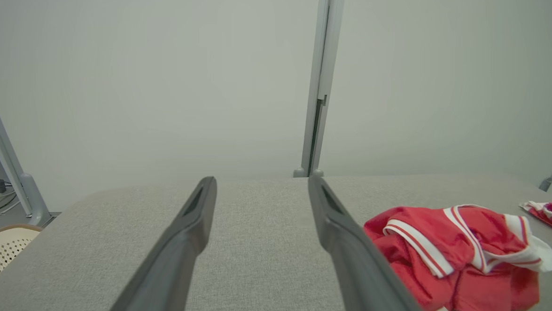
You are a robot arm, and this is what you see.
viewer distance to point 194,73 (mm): 681
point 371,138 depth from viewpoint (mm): 830
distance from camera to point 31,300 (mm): 232
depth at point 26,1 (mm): 543
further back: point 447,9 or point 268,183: point 447,9
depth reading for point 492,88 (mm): 806
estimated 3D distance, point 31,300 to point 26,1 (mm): 747
